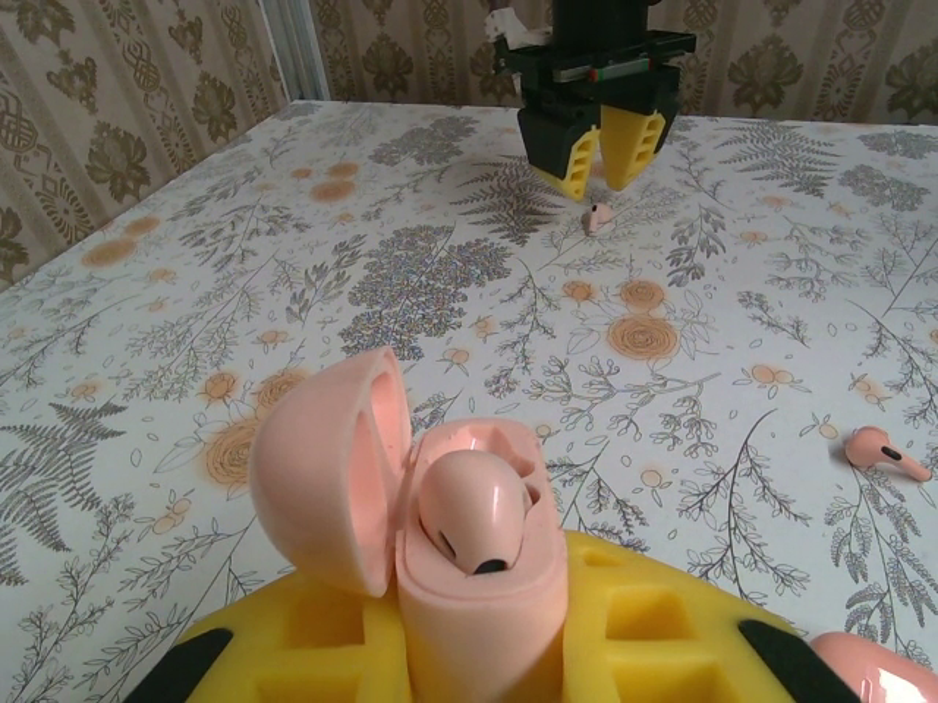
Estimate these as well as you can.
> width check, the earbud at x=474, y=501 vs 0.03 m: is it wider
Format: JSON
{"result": false}
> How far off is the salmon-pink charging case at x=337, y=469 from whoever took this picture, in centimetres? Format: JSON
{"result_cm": 6}
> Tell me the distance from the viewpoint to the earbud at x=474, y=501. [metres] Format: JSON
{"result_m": 0.06}
